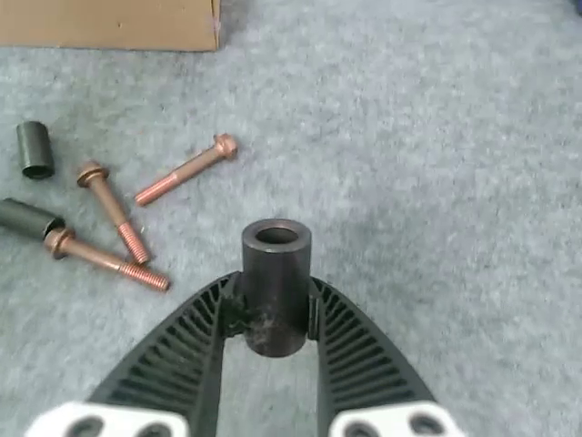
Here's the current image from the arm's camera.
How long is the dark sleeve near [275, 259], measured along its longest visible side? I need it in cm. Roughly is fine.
4
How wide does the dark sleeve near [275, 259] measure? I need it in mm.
21
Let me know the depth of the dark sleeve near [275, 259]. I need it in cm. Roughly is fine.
11
